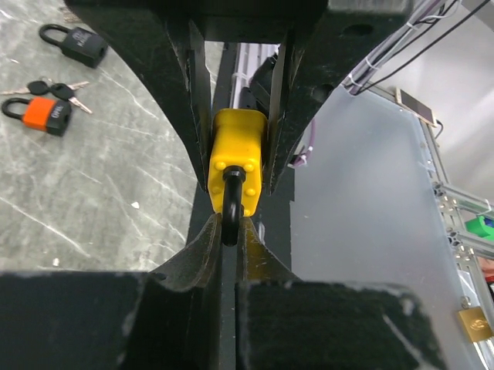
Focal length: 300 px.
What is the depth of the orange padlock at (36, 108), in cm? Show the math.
Physical size: about 4.2 cm
Opposite edges: (31, 128), (40, 97)
Size in the image = sqrt((40 - 31)^2 + (128 - 97)^2) = 32 px
Distance = focal length * physical size / size in the image = 300 * 4.2 / 32 = 39.4 cm
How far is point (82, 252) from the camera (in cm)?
33.4
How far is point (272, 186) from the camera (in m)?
0.161
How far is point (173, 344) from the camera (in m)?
0.049
